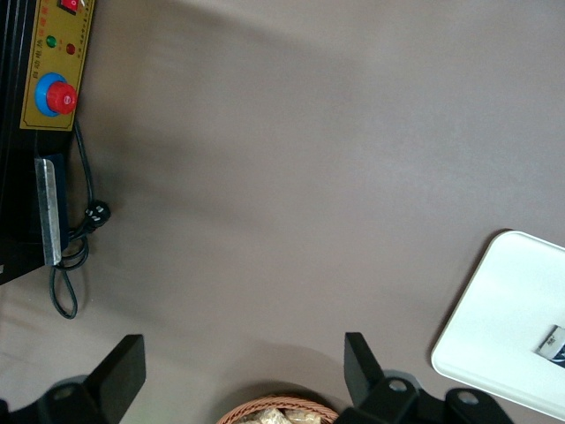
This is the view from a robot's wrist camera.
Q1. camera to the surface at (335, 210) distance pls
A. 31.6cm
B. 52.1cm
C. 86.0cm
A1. B. 52.1cm

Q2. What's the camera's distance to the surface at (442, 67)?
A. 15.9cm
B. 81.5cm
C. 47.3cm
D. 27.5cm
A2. C. 47.3cm

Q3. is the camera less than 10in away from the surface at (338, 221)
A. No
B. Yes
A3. A. No

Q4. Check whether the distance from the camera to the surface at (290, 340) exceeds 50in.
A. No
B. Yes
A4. A. No

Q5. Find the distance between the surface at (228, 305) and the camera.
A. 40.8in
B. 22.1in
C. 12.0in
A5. B. 22.1in

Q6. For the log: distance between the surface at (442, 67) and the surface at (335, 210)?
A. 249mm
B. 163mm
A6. A. 249mm

